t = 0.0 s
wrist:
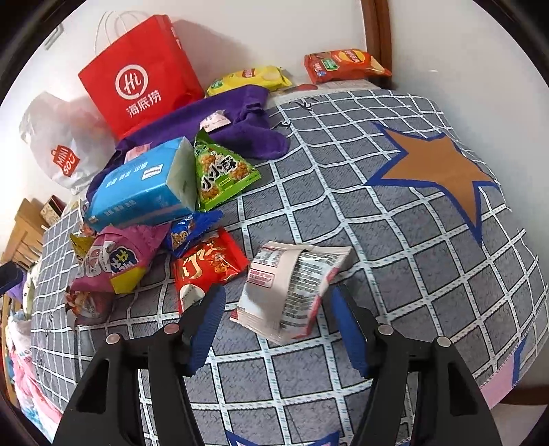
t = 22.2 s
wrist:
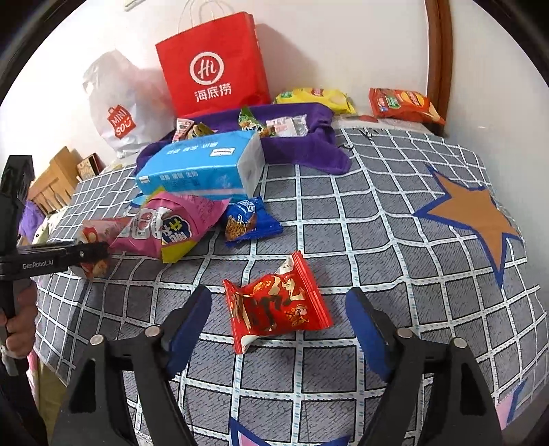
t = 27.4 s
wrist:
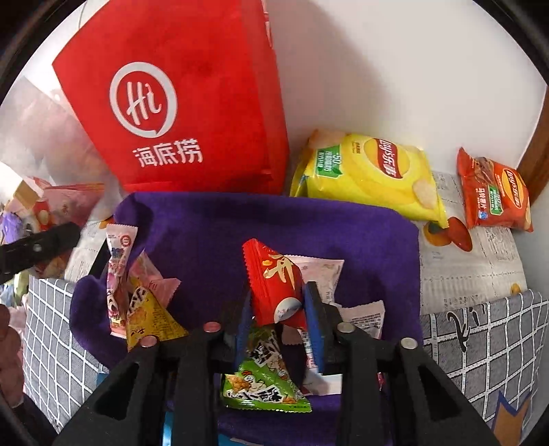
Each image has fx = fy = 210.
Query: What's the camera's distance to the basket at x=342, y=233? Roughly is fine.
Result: 7 inches.
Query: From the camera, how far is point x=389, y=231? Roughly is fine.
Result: 7 inches.
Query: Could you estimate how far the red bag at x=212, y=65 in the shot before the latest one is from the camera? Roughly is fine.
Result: 13 inches.
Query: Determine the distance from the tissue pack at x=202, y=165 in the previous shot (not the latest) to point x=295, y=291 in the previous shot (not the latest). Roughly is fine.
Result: 6 inches.
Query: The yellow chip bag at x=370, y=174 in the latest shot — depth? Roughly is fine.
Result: 8 inches.
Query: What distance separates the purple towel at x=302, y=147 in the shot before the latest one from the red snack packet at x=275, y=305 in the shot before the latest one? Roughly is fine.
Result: 8 inches.
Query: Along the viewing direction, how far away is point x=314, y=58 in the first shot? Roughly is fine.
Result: 14 inches.
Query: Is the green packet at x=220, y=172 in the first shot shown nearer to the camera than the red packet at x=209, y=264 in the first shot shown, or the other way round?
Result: The red packet.
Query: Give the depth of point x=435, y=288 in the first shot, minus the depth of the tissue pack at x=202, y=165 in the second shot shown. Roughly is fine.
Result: -3 inches.
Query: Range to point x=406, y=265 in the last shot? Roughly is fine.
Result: 6 inches.
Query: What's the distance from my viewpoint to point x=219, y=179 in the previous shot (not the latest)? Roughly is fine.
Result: 8 inches.
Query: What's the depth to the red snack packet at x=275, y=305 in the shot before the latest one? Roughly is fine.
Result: 5 inches.
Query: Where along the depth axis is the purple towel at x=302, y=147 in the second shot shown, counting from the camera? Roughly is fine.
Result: 10 inches.
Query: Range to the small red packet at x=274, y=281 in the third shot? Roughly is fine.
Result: 4 inches.
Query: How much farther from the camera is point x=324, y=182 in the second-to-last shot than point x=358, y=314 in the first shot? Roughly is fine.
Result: 6 inches.
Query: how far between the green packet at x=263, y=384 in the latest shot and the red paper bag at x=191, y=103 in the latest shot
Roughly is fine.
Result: 8 inches.
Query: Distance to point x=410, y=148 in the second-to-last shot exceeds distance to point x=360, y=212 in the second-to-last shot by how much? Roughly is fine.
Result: 3 inches.
